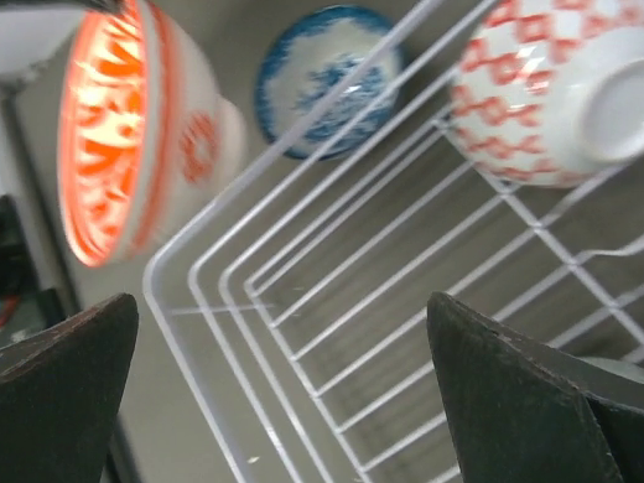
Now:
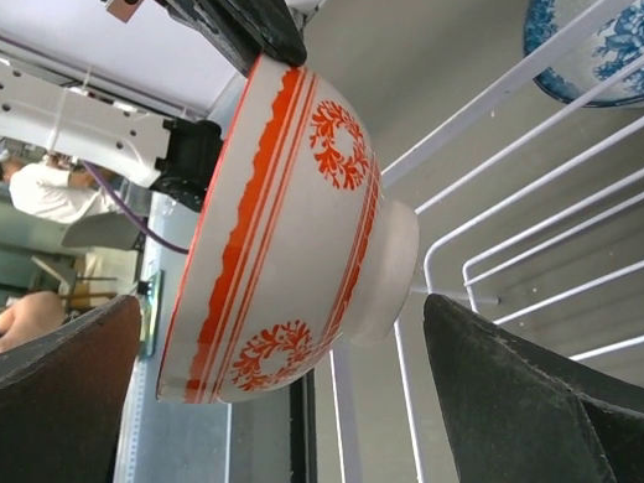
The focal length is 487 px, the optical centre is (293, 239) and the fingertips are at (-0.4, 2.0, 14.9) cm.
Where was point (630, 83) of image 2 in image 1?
[331, 144]
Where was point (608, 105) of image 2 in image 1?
[325, 160]
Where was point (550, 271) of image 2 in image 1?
[305, 273]
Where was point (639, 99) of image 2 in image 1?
[342, 154]
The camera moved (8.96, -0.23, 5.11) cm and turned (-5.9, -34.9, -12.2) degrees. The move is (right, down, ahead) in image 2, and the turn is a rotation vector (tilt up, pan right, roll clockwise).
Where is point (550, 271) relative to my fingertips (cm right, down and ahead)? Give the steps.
In image 1: (305, 273)
Lens distortion: small
With the camera's turn undone = (305, 273) rotated by (5.9, 34.9, 12.2) degrees = (643, 263)
Disparity in x = 643 - 550 = 93 px
Pixels from centre = 643 - 293 = 350 px
Depth = (focal length · move right - pixels from centre · move ahead) / disparity = (487 · 8.96 - 350 · 5.11) / 93 = (4363.52 - 1788.5) / 93 = 2575.02 / 93 = 27.7 cm
Right of the camera ≈ 14.8 cm
Down from the camera ≈ 1.9 cm
Offset = (right, down, depth) - fingertips = (14.8, 1.9, 27.7) - (-0.4, 2.0, 14.9) = (15.2, -0.1, 12.8) cm
Between the fingers? no
